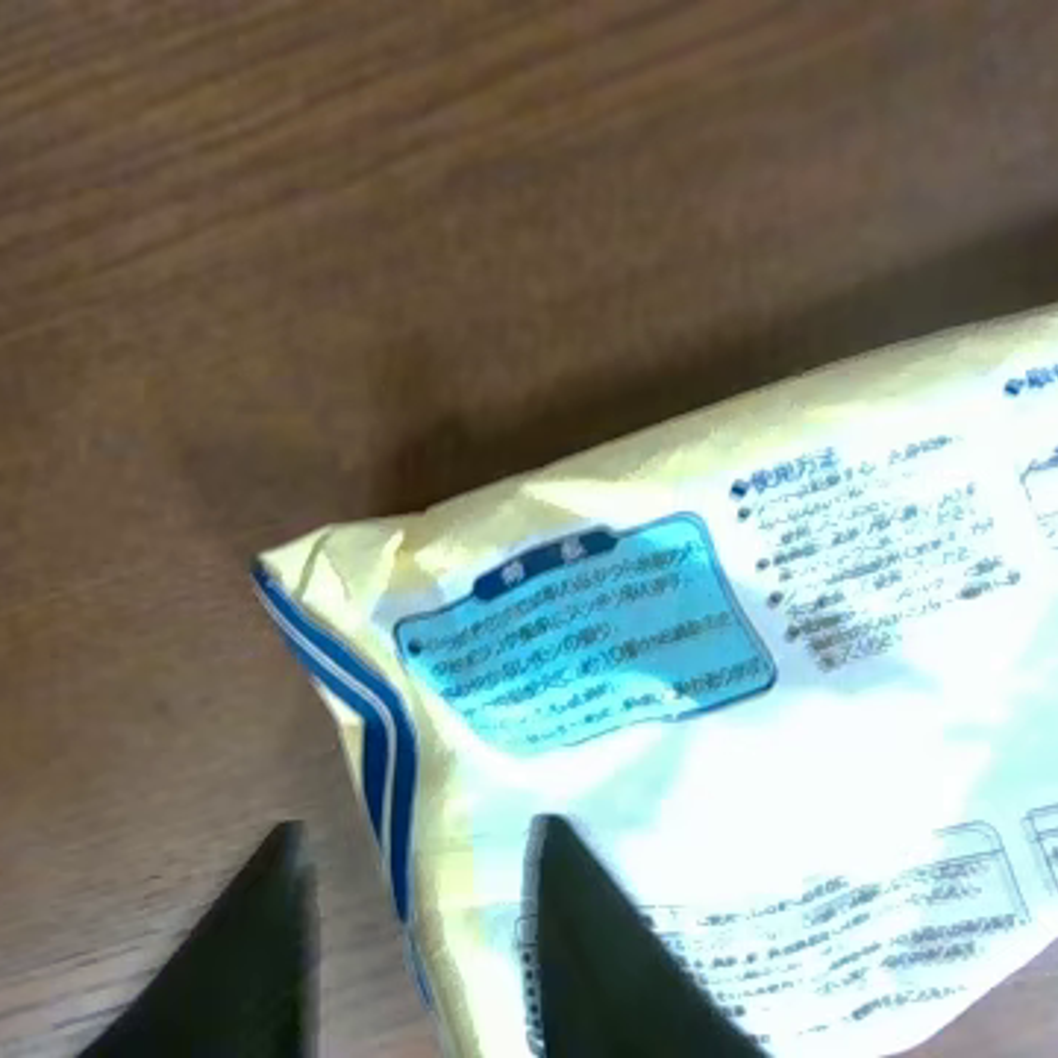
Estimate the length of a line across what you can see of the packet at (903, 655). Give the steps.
Actual size ≈ 10.7 cm
Opposite edges: (808, 374), (1010, 970)
Size in the image = √((1010 − 808)² + (970 − 374)²) = 629 px
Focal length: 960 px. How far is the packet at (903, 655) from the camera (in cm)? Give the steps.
Distance from the camera = focal length × actual size / size in the image = 960 × 10.7 / 629 = 16.3 cm
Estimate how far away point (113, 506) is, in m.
0.20
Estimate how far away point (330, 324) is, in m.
0.19
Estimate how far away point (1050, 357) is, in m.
0.15
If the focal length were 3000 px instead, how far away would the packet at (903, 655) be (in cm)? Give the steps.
Distance from the camera = focal length × actual size / size in the image = 3000 × 10.7 / 629 = 51.0 cm
